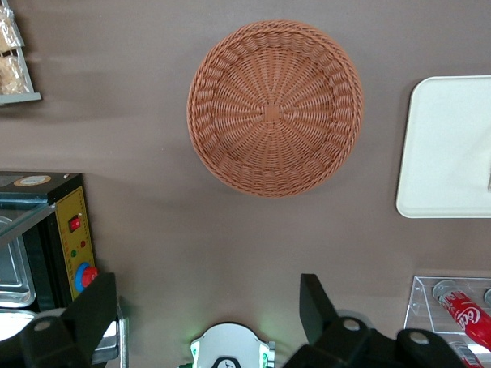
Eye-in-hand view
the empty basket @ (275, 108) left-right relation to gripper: right
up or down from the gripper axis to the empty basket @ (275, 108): up
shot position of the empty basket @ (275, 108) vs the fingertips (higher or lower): higher
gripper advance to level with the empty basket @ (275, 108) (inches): 16.4
